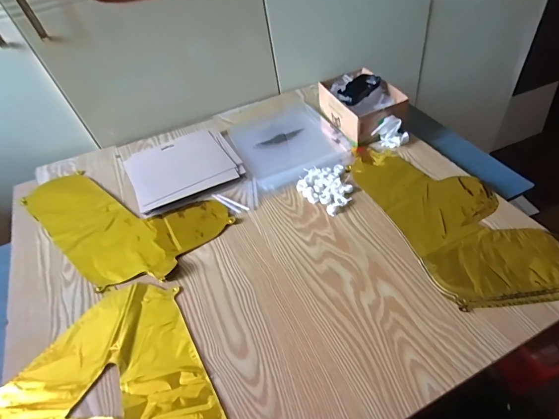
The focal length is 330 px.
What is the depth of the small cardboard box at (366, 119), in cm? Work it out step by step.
Edges: (331, 123), (394, 86)
Real span ≈ 16.1 cm
Span in the image = √((394 - 331)² + (123 - 86)²) = 73 px
Distance from the camera = focal length · real span / span in the image = 330 · 16.1 / 73 = 72.8 cm
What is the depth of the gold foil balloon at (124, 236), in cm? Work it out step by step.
Edges: (32, 217), (235, 217)
Real span ≈ 38.0 cm
Span in the image = 235 - 32 = 203 px
Distance from the camera = focal length · real span / span in the image = 330 · 38.0 / 203 = 61.8 cm
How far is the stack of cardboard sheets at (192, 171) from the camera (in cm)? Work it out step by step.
Edges: (133, 189), (233, 149)
Real span ≈ 22.0 cm
Span in the image = √((233 - 133)² + (189 - 149)²) = 108 px
Distance from the camera = focal length · real span / span in the image = 330 · 22.0 / 108 = 67.2 cm
